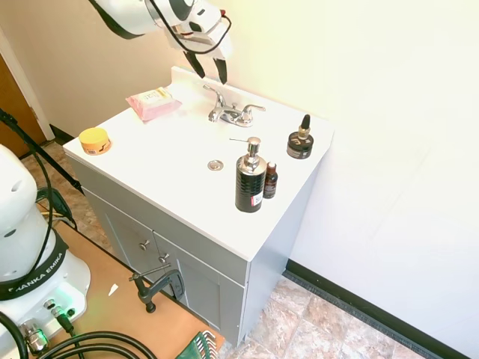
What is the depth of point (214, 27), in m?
0.668
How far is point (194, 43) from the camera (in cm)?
73.4
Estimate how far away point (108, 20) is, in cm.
57.2
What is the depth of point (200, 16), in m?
0.650
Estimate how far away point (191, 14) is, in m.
0.654
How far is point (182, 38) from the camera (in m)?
0.748
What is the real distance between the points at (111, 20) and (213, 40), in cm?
21.5
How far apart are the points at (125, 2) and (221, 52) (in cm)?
22.8
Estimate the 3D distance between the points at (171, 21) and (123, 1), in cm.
9.1
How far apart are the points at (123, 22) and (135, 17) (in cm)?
3.0
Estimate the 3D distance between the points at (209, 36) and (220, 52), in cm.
4.7
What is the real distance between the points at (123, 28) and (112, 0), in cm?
5.1
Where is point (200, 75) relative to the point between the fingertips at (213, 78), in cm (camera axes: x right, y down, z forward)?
-3.8, -1.2, 1.0
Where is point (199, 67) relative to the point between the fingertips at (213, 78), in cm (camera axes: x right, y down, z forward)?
-4.0, -2.8, -0.5
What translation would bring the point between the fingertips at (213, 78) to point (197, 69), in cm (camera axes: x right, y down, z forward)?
-4.6, -2.3, -0.8
